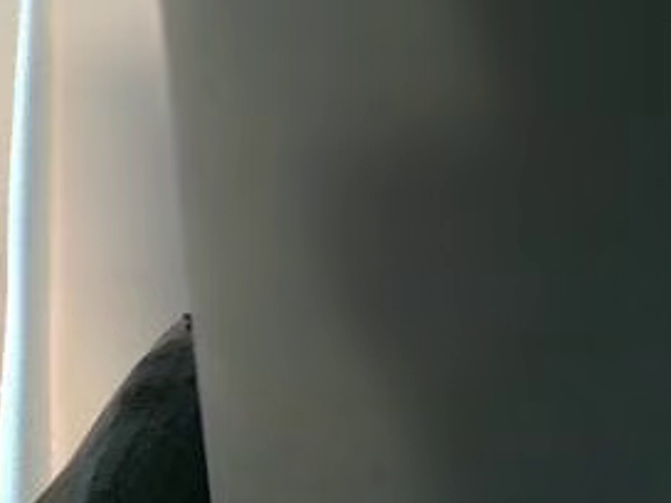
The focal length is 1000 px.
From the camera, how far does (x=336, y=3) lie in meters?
0.041

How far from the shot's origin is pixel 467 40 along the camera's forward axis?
0.042 m

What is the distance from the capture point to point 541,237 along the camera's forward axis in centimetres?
4.5

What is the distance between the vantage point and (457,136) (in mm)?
44

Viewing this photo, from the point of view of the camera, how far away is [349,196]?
4.7 cm

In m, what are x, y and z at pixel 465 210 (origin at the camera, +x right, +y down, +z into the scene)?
(0.006, -0.002, 0.046)

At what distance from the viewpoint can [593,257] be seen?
0.045m

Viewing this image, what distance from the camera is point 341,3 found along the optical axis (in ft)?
0.135

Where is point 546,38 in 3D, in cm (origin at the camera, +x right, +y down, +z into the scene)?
(0.9, -0.9, 4.1)

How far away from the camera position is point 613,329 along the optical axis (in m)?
0.047

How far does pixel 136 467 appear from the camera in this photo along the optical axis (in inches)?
2.63

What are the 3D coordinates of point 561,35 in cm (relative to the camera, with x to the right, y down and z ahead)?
(0.9, -0.9, 4.1)
